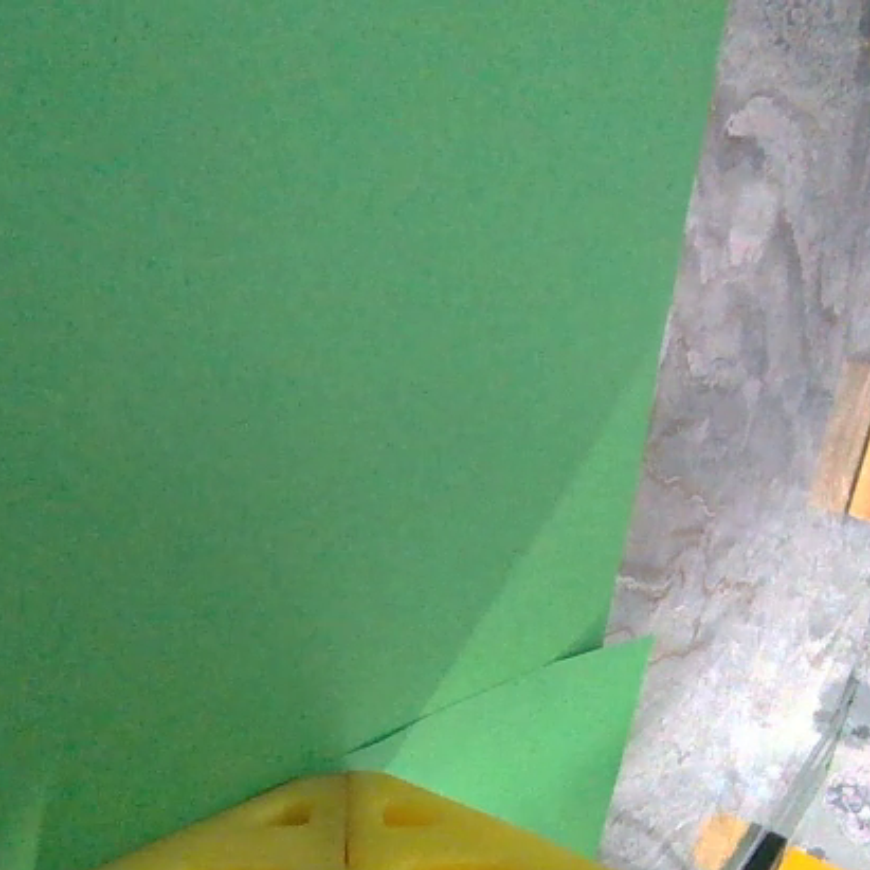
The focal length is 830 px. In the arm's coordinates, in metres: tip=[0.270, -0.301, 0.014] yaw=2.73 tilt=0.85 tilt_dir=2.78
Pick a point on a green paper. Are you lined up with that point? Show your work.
Green paper: pixel (291, 286)
Spot straight below the gripper: (325, 812)
Gap right in the image ≈ -0.006 m
Gap up in the image ≈ 0.059 m
Image right, in the arm's axes = (cos(yaw), sin(yaw)) = (cos(2.73), sin(2.73)) = (-0.916, 0.400)
Image up, in the arm's axes = (-sin(yaw), cos(yaw)) = (-0.400, -0.916)
Move = gap right × image right + gap up × image up = -0.006 × (-0.916, 0.400) + 0.059 × (-0.400, -0.916) = (-0.018, -0.056) m
New position = tip + move = (0.270, -0.301) + (-0.018, -0.056) = (0.252, -0.357) m
Distance to move = √((-0.018)² + (-0.056)²) = 0.059 m
Lined up (within 0.02 m)? 0.059 ≥ 0.02, so no
